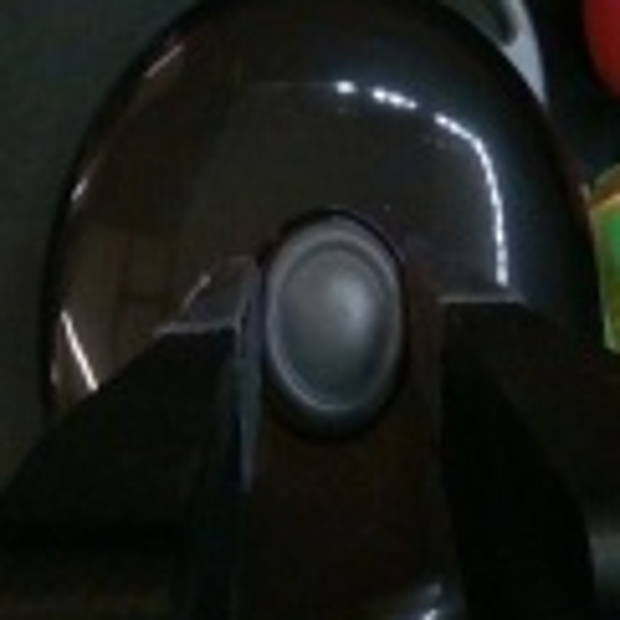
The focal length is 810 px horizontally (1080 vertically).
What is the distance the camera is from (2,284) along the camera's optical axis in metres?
0.22

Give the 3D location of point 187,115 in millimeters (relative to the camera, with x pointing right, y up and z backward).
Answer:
(-23, 28, -150)

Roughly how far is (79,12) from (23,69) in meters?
0.02

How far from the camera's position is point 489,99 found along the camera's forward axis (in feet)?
0.49

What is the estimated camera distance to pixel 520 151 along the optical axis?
0.15 metres

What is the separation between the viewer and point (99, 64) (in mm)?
220

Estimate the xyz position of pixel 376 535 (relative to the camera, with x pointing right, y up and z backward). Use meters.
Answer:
(0.012, -0.029, -0.145)

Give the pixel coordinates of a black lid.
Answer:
(294, 187)

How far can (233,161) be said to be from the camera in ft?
0.49

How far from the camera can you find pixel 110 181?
0.15 meters

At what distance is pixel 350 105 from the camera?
0.15 m

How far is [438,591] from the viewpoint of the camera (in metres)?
0.14

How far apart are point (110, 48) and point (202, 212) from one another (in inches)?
3.53
